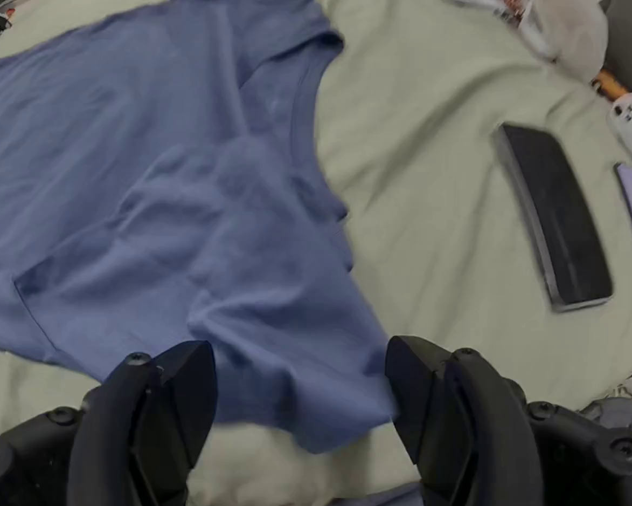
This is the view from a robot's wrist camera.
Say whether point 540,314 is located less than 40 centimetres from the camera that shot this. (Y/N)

Y

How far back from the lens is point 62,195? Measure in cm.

18.7

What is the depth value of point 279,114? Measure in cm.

22.5

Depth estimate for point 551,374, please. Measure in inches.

6.0

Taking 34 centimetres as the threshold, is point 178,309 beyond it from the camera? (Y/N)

N

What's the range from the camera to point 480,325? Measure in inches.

6.5

